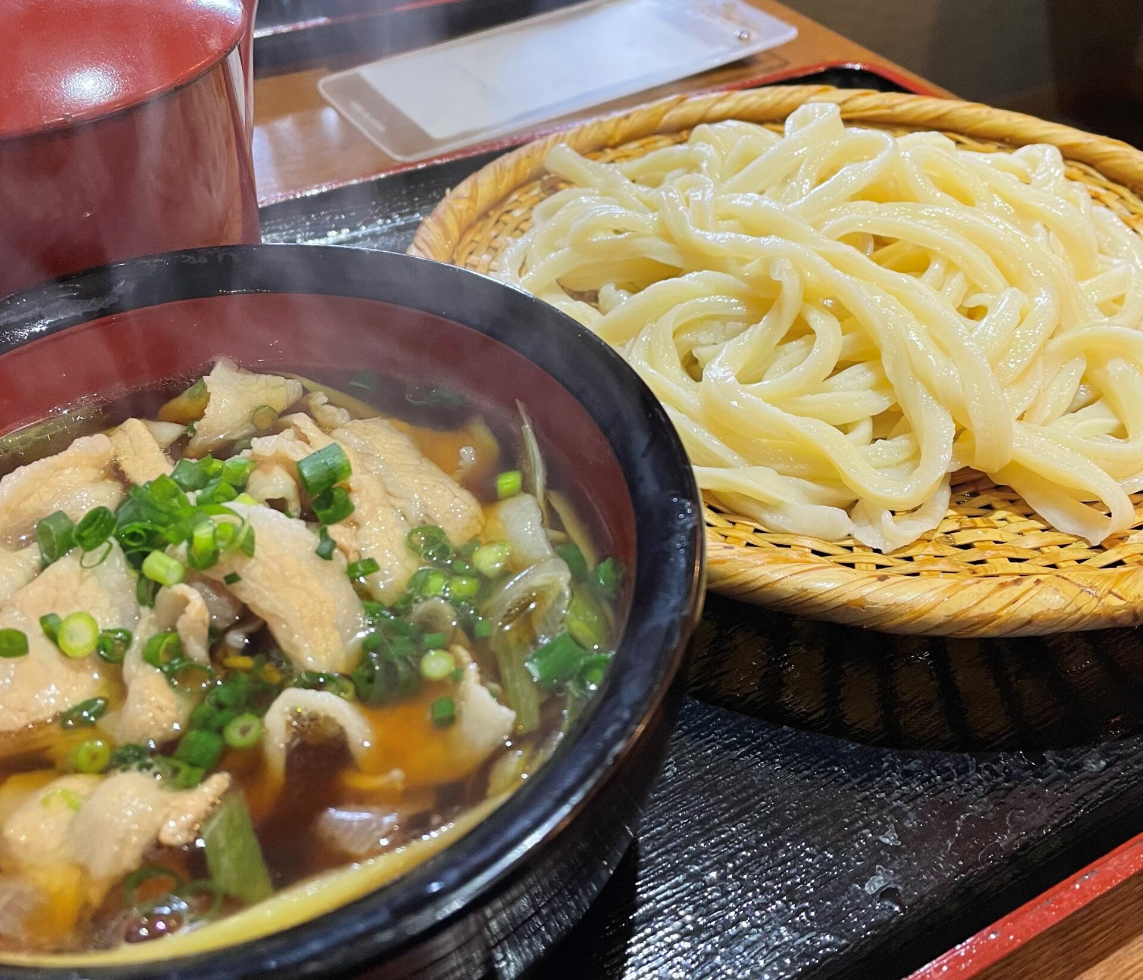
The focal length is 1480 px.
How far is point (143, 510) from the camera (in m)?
0.365
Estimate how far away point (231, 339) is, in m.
0.419
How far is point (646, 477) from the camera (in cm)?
33.7
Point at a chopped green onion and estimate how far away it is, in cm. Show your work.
Position in the image: (236, 852)
Edges: (223, 797), (249, 902)
Apparent size = sqrt((249 - 223)^2 + (902 - 797)^2) = 108 px
True size ≈ 2.4 cm
Depth = focal length * true size / apparent size = 1480 * 2.4 / 108 = 32.9 cm
